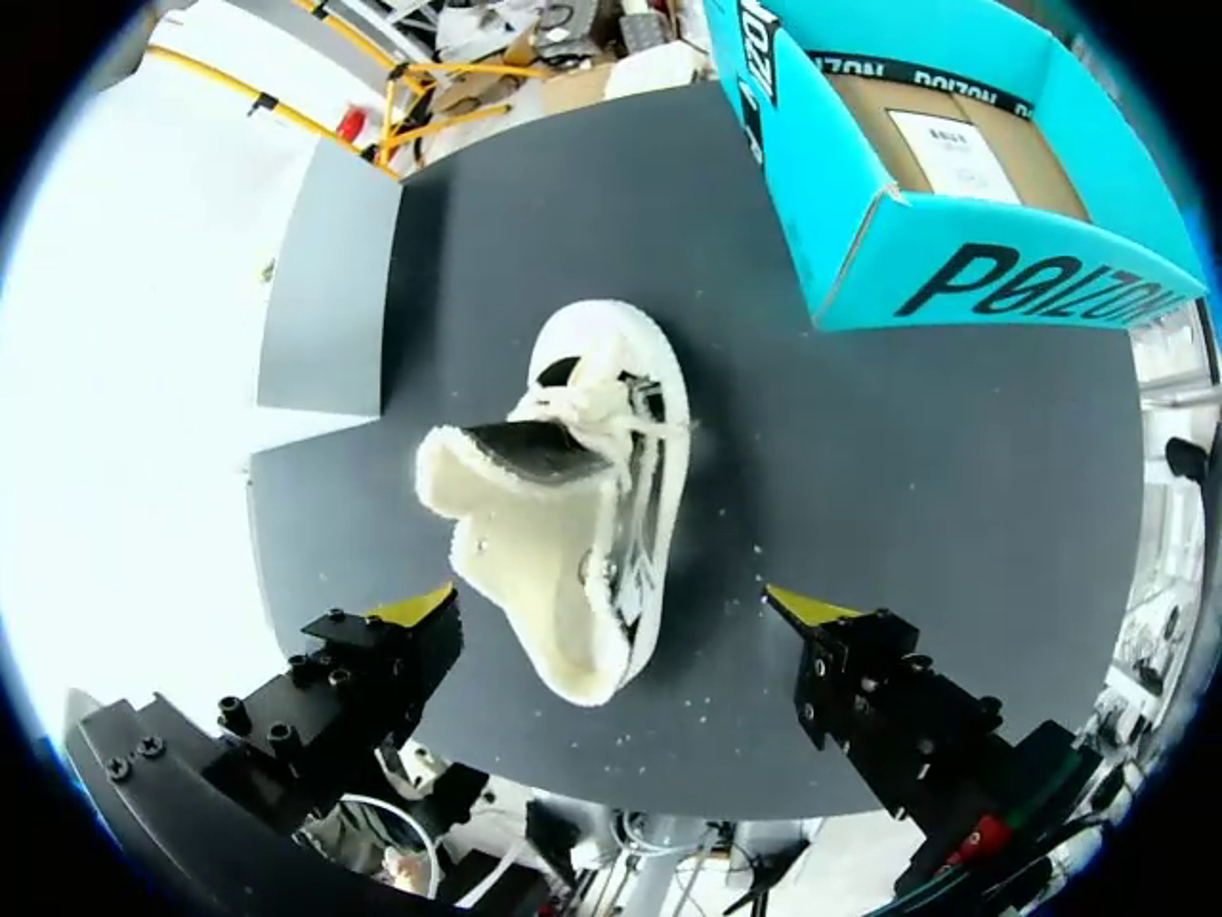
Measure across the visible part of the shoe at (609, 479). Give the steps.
Real size ≈ 15.8 cm
Edge pixels: (487, 596), (688, 405)
Size in pixels = √((688 - 487)² + (596 - 405)²) = 277 px
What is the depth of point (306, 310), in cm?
25.8
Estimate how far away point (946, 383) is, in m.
0.201
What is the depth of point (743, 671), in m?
0.243
